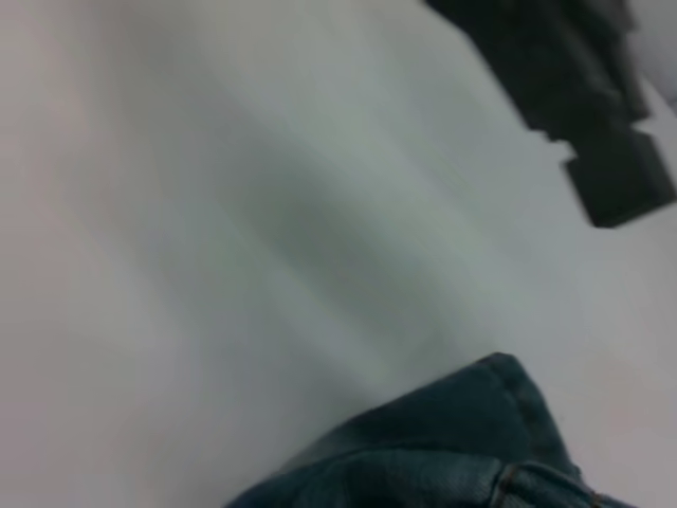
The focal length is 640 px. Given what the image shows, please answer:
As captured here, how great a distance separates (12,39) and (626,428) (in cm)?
35.0

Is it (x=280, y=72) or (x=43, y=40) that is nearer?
(x=43, y=40)

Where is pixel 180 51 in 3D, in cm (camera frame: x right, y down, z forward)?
(-7.1, -8.8, 27.9)

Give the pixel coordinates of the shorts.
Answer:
(444, 456)

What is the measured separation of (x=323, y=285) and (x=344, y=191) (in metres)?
0.05

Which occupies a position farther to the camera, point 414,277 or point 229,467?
point 414,277

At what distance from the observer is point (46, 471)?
19.4 cm

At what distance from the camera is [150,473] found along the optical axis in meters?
0.21

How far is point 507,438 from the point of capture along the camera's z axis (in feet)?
0.92

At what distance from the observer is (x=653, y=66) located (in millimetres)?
548

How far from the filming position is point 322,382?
258 mm

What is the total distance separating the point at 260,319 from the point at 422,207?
11.7 cm

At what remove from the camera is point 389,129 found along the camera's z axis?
1.104 ft

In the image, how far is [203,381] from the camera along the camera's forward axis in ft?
0.76

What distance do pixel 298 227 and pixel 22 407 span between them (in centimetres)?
12.8

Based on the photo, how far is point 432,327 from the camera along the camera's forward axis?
0.993 feet

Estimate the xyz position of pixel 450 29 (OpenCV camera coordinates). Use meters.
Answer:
(0.065, -0.141, 0.401)

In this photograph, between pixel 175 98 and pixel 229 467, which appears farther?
pixel 175 98
